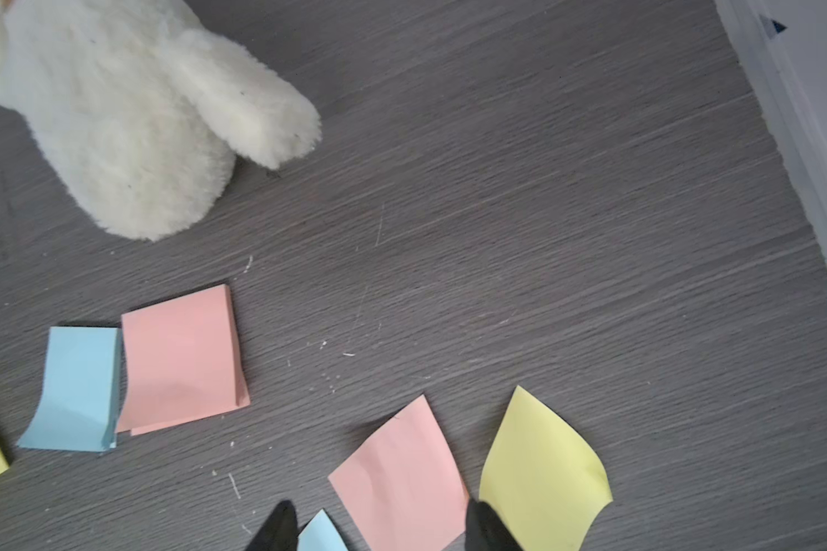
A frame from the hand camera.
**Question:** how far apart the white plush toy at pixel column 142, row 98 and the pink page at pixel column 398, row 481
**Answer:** About 22.7 cm apart.

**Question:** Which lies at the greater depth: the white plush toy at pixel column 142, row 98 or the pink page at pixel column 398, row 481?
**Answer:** Farther: the pink page

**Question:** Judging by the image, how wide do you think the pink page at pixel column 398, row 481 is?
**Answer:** Somewhere near 6.8 cm.

